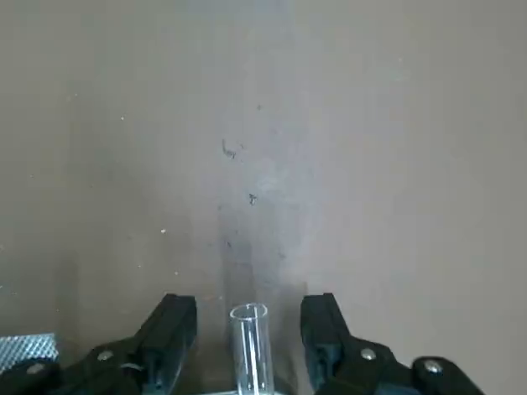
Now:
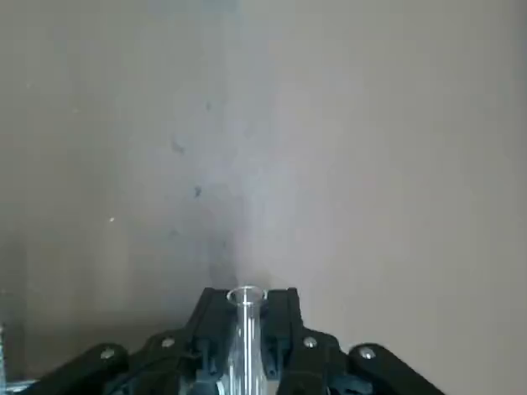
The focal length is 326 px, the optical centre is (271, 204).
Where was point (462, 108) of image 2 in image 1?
out of view
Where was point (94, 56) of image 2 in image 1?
[142, 59]
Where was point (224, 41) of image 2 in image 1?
[275, 40]
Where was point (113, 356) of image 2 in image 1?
on the gripper
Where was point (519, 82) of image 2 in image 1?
out of view
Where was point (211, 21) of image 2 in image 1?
[260, 19]
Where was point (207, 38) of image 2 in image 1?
[257, 38]
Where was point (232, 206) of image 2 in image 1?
[287, 215]
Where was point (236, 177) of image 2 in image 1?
[290, 183]
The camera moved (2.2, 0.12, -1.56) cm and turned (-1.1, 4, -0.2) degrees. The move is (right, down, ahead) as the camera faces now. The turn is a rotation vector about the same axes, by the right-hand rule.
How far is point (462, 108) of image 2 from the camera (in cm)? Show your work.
In image 1: out of view, so can't triangulate
Estimated depth ≈ 26.1 cm
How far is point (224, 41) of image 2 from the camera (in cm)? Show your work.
In image 1: (275, 40)
Lens distortion: small
Without the rotation = (275, 40) rotated by (1.1, -4, 0.2) degrees = (253, 32)
Disparity in x = 253 − 224 = 29 px
Pixels from centre = 253 − 271 = -18 px
Depth = (focal length × move right − pixels from centre × move ahead) ÷ disparity = (326 × 2.2 − (-18) × (-1.56)) ÷ 29 = (717.2 − 28.08) ÷ 29 = 689.12 ÷ 29 = 23.8 cm
